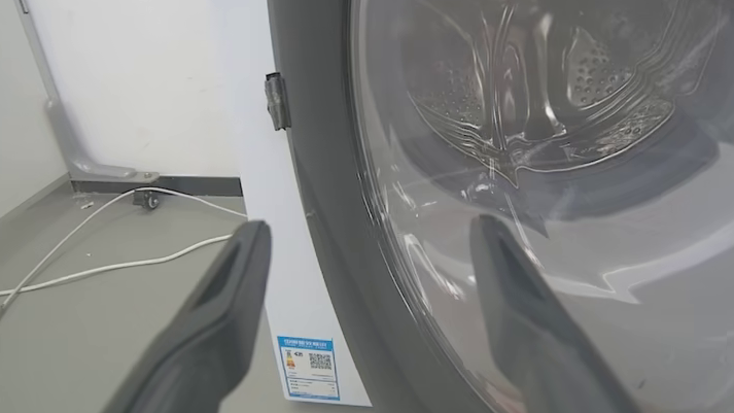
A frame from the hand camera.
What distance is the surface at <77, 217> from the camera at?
Roughly 123.4 cm

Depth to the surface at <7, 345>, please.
Roughly 87.0 cm

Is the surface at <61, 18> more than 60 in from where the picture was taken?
No

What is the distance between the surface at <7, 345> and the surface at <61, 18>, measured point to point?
Roughly 68.8 cm

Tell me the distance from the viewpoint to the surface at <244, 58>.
Roughly 44.0 cm

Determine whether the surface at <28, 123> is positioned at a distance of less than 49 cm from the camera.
No

